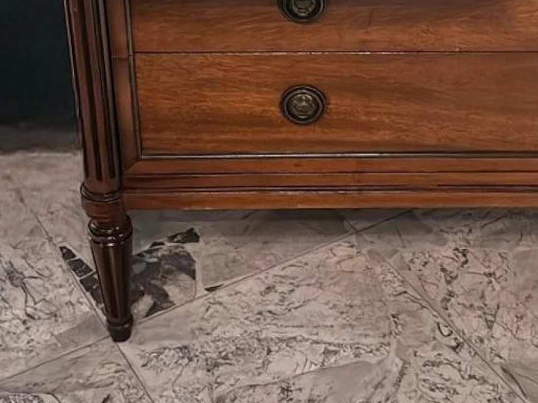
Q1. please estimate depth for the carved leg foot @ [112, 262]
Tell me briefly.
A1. About 2.07 metres.

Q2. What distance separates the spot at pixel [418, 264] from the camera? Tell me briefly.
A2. 2.30 metres or so.

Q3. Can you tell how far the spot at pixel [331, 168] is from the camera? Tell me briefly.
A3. The depth is 2.05 metres.

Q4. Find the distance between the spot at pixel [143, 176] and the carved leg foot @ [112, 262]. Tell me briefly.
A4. Straight line: 0.14 metres.

